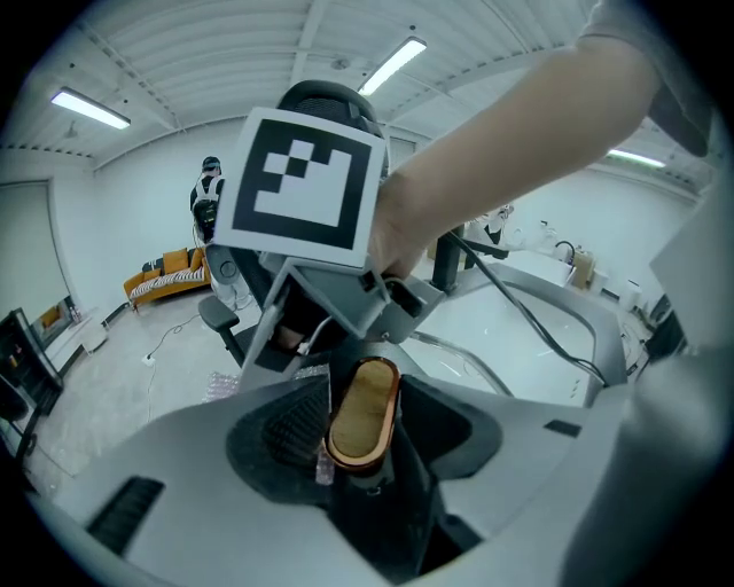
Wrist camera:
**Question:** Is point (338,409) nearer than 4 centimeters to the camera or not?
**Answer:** No

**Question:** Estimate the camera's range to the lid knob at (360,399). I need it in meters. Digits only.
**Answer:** 0.074

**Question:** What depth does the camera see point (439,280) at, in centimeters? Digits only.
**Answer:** 38.8

